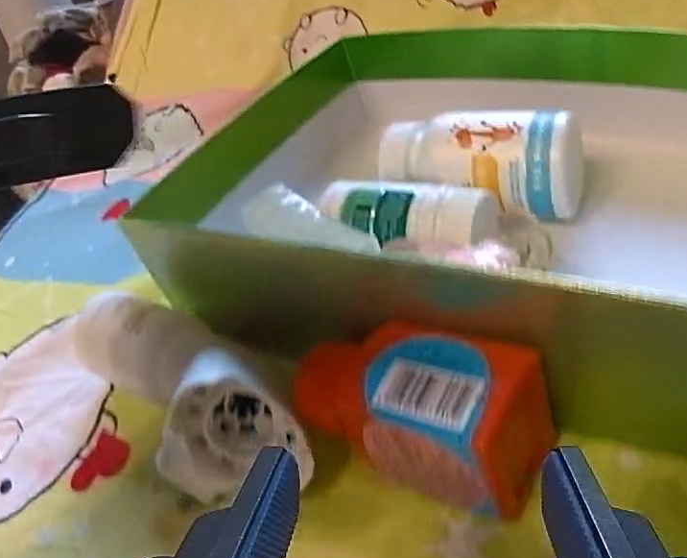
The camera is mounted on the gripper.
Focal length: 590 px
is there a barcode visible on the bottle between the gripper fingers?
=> yes, there's a barcode on its label.
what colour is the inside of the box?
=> the inside of the box is mostly white, with a green band along the top.
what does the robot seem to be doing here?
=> it looks like it's about to pick up the bottle lying beside the box, probably to put it in with the others.
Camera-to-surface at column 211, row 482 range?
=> ~201 mm
